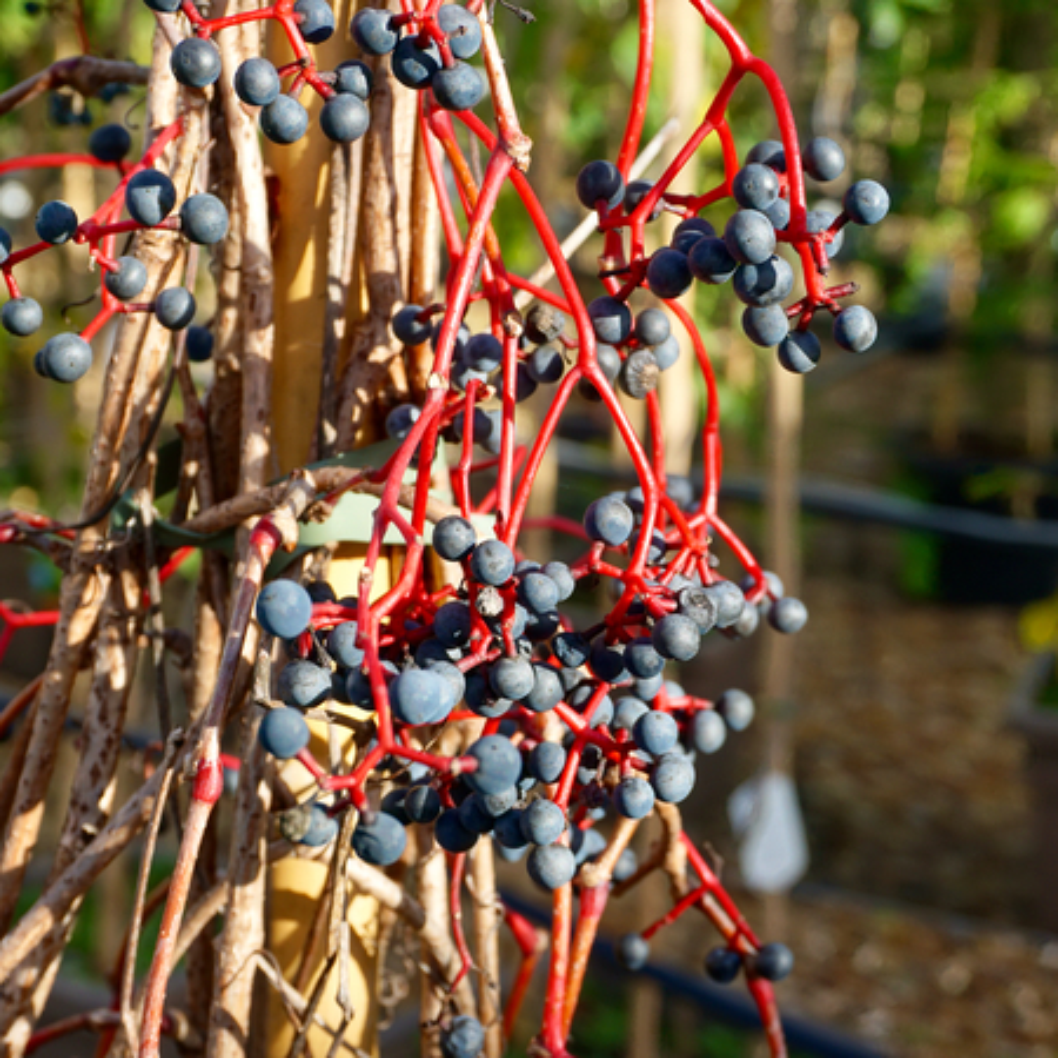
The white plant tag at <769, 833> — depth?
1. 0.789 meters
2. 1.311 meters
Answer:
1
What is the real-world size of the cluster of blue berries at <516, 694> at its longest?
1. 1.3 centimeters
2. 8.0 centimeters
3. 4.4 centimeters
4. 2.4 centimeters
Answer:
2
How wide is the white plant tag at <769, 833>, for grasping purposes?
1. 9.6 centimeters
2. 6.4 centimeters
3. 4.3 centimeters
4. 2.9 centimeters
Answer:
4
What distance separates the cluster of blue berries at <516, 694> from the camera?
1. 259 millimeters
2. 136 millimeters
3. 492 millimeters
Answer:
1
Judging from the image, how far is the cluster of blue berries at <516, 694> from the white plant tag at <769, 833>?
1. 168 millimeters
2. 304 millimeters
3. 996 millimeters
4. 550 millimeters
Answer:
4
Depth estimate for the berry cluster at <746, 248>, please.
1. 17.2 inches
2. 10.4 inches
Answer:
2
